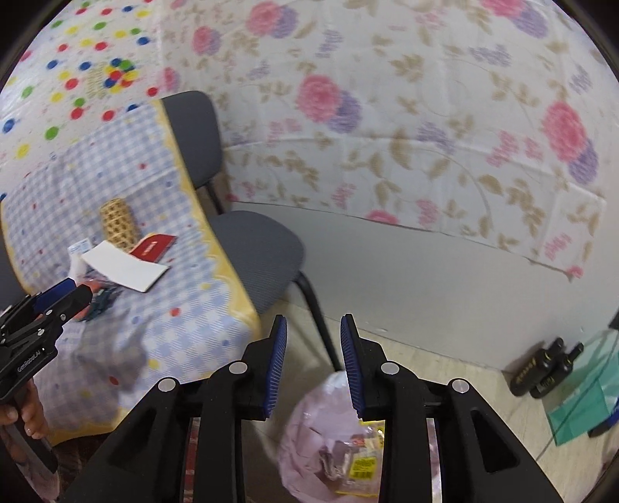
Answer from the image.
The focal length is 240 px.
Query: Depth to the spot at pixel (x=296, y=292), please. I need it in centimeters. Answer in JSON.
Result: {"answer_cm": 86.2}
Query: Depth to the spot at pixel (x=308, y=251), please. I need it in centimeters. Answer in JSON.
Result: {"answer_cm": 70.1}
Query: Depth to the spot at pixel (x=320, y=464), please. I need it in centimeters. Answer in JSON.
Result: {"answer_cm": 30.6}
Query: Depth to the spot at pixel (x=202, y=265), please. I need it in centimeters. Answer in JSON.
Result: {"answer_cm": 35.8}
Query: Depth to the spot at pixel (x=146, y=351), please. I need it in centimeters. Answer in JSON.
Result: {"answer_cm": 23.0}
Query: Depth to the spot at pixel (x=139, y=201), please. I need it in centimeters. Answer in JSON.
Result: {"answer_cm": 44.9}
